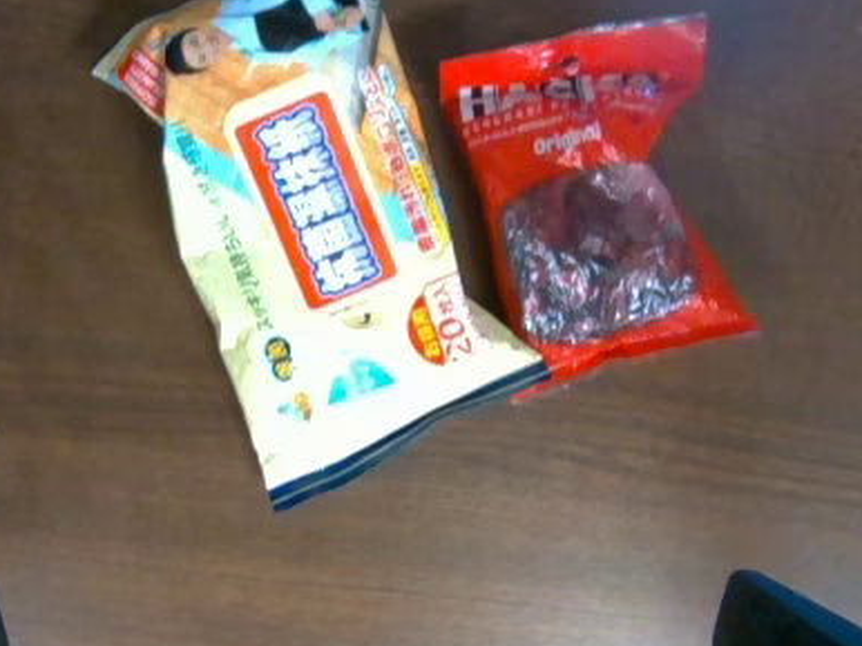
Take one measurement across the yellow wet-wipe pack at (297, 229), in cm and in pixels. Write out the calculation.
Real span ≈ 11.3 cm
Opposite edges: (190, 275), (432, 172)
Span in pixels = √((432 − 190)² + (275 − 172)²) = 263 px
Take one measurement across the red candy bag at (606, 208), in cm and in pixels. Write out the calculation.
Real span ≈ 14.4 cm
Opposite edges: (568, 33), (639, 354)
Span in pixels = √((639 − 568)² + (354 − 33)²) = 329 px
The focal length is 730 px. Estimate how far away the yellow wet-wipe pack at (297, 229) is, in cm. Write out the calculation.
Depth = focal length × real span ÷ span in pixels = 730 × 11.3 ÷ 263 = 31.4 cm
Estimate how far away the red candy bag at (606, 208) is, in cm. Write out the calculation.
Depth = focal length × real span ÷ span in pixels = 730 × 14.4 ÷ 329 = 32.0 cm
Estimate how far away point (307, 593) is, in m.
0.343
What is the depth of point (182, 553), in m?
0.339
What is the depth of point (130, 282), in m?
0.338
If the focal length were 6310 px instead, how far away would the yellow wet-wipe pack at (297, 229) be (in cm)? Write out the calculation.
Depth = focal length × real span ÷ span in pixels = 6310 × 11.3 ÷ 263 = 271.1 cm
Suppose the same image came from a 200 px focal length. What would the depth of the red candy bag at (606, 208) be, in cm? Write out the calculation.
Depth = focal length × real span ÷ span in pixels = 200 × 14.4 ÷ 329 = 8.8 cm
